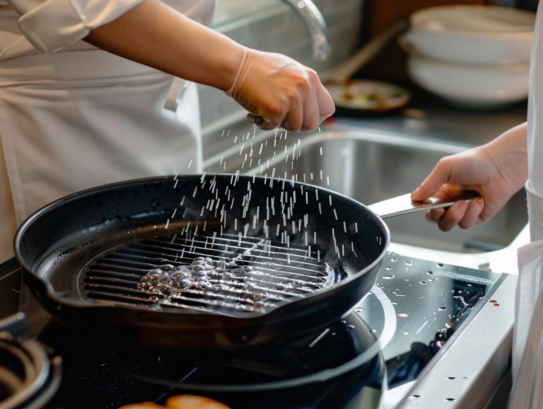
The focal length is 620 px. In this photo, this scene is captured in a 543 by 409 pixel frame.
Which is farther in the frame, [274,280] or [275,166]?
[275,166]

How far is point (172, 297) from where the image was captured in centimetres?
73

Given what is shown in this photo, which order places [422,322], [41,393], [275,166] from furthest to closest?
[275,166]
[422,322]
[41,393]

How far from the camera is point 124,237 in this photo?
0.92m

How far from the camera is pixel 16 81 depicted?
916 mm

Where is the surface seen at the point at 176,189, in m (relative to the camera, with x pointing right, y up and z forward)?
(-0.14, 0.02, 0.96)

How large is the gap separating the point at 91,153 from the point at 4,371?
503 mm

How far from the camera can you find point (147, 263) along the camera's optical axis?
0.83 meters

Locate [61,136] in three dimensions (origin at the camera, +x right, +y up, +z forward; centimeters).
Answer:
(-32, 10, 96)

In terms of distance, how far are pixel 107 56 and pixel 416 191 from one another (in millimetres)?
514

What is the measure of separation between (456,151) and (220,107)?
653 mm

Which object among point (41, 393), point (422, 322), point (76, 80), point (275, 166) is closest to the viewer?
point (41, 393)

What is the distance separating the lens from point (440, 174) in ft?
3.26

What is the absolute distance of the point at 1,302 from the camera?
0.80 metres

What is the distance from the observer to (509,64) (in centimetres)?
182

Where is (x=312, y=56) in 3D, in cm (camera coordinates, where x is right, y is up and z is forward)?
(13, 47, 199)

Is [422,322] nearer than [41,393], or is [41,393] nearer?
[41,393]

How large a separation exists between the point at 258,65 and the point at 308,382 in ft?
1.20

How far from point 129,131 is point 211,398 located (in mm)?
535

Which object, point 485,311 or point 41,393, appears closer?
point 41,393

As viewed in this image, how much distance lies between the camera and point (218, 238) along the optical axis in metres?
0.91

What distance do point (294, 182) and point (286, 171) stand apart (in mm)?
757

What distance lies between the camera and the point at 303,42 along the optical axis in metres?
1.93
